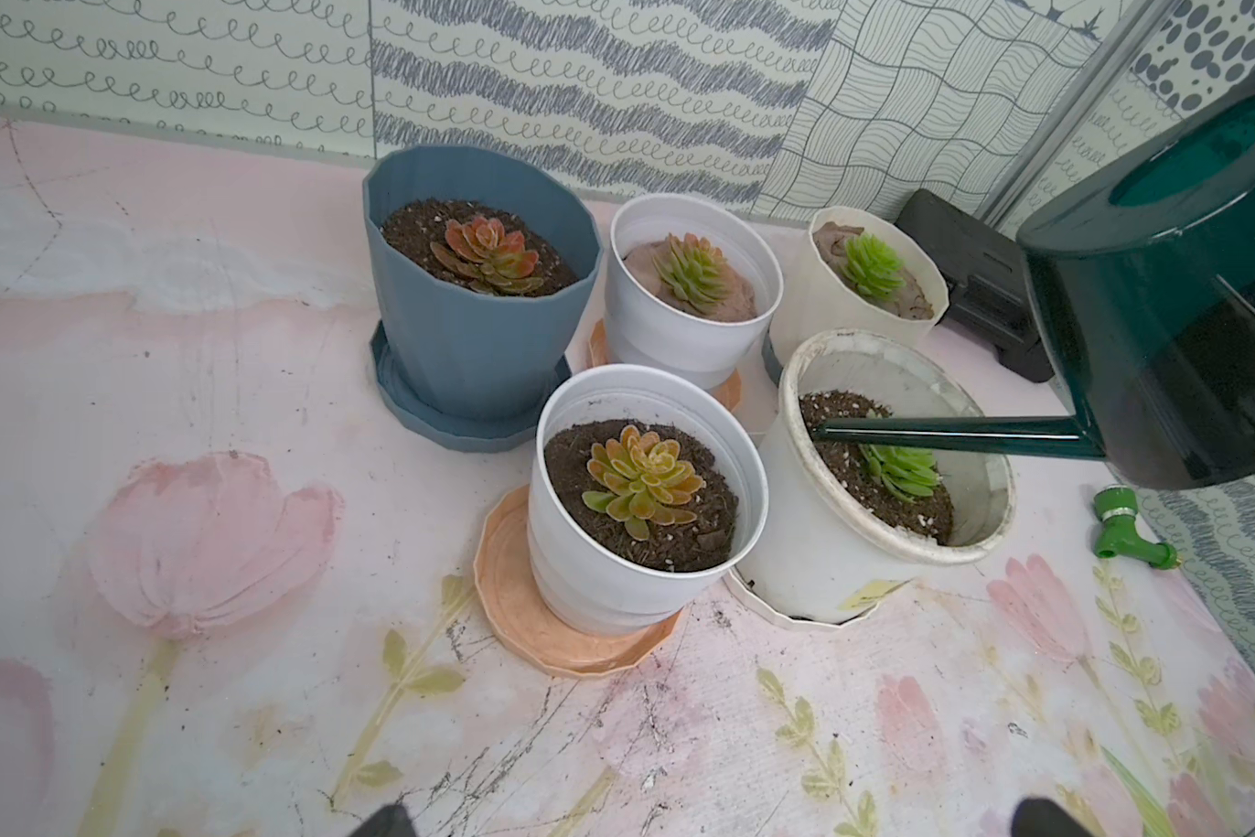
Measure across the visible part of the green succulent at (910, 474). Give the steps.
Actual size ≈ 4.8 cm
Opposite edges: (869, 470), (939, 477)
Apparent size = √((939 − 869)² + (477 − 470)²) = 70 px
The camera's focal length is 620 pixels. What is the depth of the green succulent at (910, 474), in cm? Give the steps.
Depth = focal length × actual size / apparent size = 620 × 4.8 / 70 = 42.5 cm
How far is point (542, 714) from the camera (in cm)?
35.5
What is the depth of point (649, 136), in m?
0.64
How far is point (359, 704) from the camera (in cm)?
32.3
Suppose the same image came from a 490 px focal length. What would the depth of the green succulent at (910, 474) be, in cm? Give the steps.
Depth = focal length × actual size / apparent size = 490 × 4.8 / 70 = 33.6 cm
